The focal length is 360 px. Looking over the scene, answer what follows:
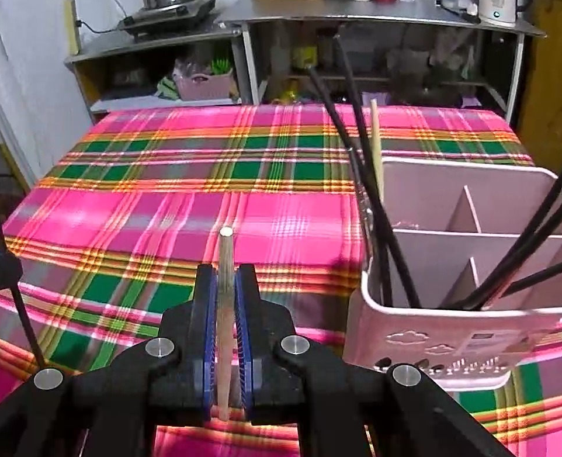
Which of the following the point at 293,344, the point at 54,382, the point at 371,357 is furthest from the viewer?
the point at 371,357

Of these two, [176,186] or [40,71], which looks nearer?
[176,186]

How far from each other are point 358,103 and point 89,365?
299mm

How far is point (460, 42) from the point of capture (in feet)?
4.114

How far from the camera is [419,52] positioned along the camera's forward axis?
1.327 metres

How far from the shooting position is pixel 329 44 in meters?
1.377

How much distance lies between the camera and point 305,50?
139.7cm

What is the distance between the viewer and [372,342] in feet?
0.702

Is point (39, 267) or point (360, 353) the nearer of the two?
point (360, 353)

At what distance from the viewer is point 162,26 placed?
1.089 metres

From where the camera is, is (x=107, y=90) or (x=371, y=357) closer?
(x=371, y=357)

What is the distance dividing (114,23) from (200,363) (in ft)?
5.934

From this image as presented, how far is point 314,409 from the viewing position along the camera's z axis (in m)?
0.066

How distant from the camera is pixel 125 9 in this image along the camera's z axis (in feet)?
4.578

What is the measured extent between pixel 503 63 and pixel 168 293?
1542 mm

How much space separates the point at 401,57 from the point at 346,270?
134.4 cm

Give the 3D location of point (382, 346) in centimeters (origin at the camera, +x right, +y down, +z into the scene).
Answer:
(6.6, 7.5, 21.5)

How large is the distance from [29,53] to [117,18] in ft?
1.964

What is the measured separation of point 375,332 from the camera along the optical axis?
20.4 centimetres

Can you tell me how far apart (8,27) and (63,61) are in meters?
0.317

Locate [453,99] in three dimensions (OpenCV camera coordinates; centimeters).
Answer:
(68.0, -46.5, 120.7)

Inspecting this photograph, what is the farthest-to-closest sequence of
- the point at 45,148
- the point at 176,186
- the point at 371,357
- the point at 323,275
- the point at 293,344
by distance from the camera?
the point at 45,148
the point at 176,186
the point at 323,275
the point at 371,357
the point at 293,344

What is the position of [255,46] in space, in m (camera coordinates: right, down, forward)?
(-0.078, -0.656, 1.186)
